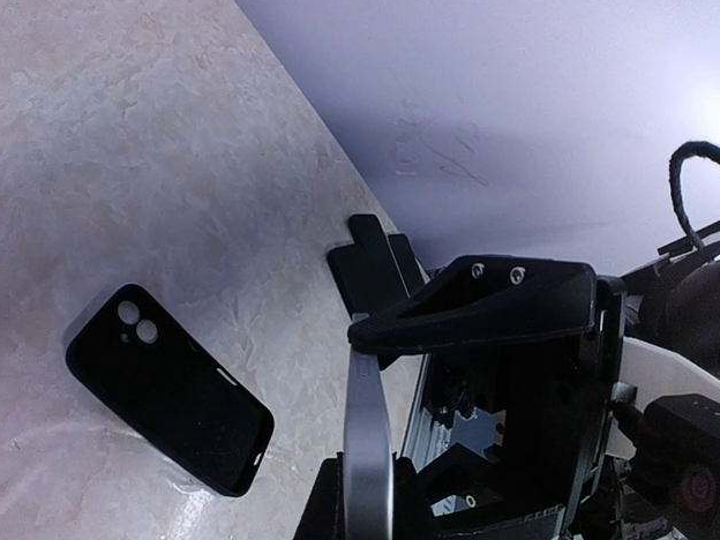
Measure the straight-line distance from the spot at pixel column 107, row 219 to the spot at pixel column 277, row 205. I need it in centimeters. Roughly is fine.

19

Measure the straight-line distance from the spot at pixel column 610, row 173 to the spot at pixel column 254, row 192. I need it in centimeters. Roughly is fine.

55

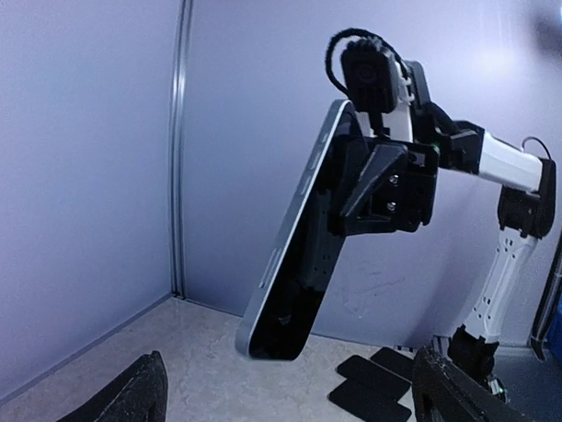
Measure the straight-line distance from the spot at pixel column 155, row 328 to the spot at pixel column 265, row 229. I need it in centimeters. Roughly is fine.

37

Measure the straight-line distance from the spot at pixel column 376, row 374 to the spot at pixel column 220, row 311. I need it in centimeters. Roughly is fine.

43

